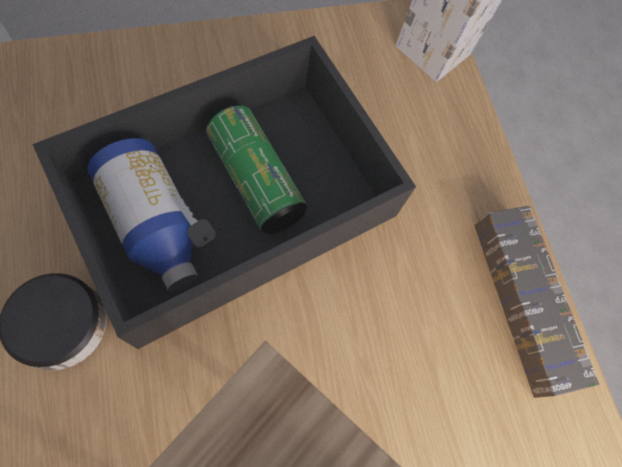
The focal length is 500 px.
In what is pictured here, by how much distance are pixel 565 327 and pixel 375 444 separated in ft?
1.081

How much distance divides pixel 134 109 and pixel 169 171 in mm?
81

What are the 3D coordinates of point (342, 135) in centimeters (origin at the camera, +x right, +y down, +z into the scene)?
(3.6, -11.0, 56.6)

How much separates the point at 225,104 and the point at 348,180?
0.520ft

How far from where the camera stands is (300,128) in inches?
22.77

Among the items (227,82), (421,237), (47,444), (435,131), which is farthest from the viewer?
(435,131)

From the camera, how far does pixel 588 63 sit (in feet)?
5.094

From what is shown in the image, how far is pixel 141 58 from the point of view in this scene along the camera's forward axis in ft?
1.948

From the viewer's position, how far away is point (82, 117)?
559mm

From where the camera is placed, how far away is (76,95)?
0.568m

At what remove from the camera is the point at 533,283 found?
501 mm

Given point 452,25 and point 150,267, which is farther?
point 452,25

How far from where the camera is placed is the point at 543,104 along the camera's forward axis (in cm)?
148.0

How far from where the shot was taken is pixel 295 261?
1.632ft

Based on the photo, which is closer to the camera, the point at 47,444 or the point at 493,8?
the point at 47,444

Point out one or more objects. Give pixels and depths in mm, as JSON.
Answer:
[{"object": "bottle", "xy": [145, 209], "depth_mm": 454}, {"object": "can", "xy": [256, 169], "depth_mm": 496}, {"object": "box", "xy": [534, 303], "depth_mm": 493}, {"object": "key", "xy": [196, 226], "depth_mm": 467}]

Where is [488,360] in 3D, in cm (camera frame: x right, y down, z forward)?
(18.0, 12.9, 50.9)

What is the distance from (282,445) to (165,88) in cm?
46.5
